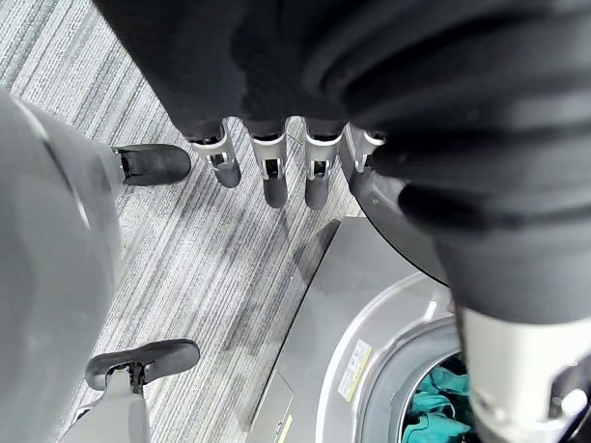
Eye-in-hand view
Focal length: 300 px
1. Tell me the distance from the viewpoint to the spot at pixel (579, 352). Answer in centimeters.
6.6
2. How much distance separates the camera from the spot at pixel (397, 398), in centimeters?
40.6
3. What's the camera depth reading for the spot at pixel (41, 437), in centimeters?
13.9
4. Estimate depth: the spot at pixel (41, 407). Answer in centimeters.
13.7
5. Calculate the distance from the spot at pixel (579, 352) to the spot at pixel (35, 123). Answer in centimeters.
24.5
